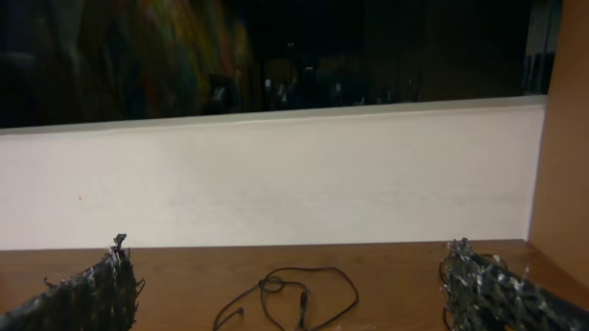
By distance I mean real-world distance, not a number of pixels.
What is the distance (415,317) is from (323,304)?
185 mm

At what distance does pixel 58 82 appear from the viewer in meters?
0.869

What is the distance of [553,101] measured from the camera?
0.745m

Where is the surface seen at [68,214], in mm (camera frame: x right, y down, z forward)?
(-674, 146, 904)

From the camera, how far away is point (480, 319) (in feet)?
0.245

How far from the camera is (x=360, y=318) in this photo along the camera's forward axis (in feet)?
2.058

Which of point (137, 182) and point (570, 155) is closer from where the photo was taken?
point (570, 155)

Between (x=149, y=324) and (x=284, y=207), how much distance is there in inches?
16.57

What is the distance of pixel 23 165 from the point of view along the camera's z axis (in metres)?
0.865

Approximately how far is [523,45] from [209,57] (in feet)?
2.599

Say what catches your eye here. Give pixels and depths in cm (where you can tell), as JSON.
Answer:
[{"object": "looped black cable", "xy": [299, 301]}, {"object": "white wall", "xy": [270, 186], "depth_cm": 85.6}]

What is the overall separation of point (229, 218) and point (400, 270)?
1.554ft

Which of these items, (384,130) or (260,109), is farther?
(260,109)

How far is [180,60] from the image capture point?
0.842 m

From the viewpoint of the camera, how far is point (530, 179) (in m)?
0.827

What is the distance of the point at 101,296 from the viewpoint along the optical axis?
0.076m

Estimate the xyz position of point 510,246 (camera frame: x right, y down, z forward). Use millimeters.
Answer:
(576, 215, 835)
